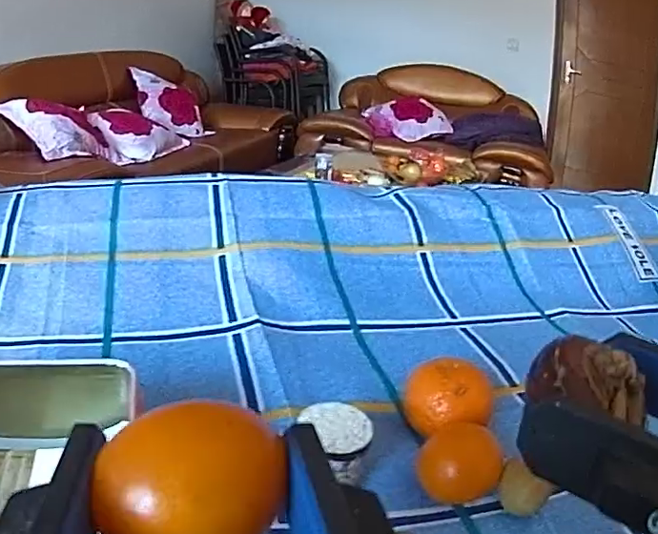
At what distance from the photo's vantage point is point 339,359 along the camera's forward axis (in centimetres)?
33.4

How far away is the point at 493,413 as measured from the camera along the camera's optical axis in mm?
304

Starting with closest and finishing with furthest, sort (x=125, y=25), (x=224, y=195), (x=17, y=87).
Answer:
(x=224, y=195) < (x=17, y=87) < (x=125, y=25)

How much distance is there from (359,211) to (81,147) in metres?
1.97

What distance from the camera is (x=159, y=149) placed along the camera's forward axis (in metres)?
2.53

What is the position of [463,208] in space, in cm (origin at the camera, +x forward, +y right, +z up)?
(49.2, 11.7, 5.0)

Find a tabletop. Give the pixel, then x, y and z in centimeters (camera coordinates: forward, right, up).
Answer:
(172,271), at (38.6, -10.6, -0.3)

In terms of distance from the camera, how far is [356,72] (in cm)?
422.3

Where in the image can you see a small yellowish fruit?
(524, 490)

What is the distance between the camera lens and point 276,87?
3.86 m

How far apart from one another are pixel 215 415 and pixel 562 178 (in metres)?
4.43

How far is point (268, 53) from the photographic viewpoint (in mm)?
3843

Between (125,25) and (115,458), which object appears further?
(125,25)

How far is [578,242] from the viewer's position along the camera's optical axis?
1.626 feet

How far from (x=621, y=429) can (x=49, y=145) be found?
227.6 centimetres

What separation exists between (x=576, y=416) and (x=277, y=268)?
29.8 cm

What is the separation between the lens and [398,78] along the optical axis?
150.55 inches

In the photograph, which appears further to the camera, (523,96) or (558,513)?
(523,96)

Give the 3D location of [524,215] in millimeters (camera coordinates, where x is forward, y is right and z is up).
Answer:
(500, 177, 46)
